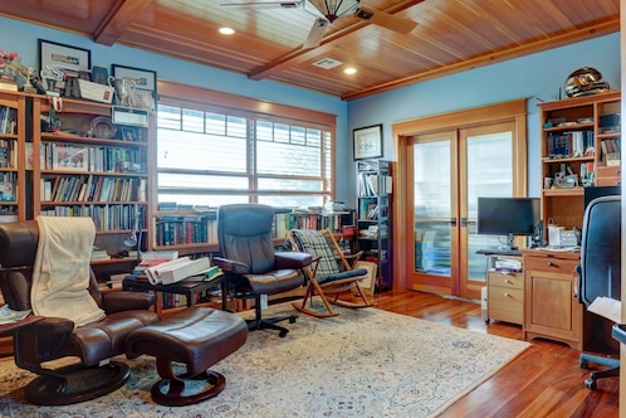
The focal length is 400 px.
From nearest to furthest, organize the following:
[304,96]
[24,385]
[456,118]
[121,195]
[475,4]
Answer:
[24,385] → [475,4] → [121,195] → [456,118] → [304,96]

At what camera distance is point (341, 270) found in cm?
471

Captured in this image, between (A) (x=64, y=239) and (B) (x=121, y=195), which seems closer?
(A) (x=64, y=239)

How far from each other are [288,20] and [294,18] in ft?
0.23

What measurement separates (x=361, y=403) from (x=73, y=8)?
3.53m

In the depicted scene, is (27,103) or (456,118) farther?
(456,118)

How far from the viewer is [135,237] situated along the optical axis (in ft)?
12.3

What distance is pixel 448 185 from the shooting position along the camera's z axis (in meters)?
4.81

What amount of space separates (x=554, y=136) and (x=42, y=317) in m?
4.17

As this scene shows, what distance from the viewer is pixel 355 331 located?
339cm

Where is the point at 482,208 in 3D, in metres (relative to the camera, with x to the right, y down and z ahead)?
(1.71, -0.01, 3.95)

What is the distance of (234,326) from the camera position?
7.87 ft

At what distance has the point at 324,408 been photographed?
212 cm

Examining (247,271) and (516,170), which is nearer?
(247,271)

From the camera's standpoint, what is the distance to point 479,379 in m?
2.44

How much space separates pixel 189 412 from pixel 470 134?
156 inches

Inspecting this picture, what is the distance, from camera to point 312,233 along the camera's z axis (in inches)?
170

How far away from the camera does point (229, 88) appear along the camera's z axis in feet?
15.1

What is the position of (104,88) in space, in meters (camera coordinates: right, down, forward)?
(-1.81, -1.05, 3.56)

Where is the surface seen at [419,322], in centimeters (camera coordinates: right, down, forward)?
(98, 105, 363)

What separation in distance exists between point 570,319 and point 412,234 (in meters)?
2.40

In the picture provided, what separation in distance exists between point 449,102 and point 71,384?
4384 mm

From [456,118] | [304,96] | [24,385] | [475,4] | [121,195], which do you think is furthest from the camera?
[304,96]
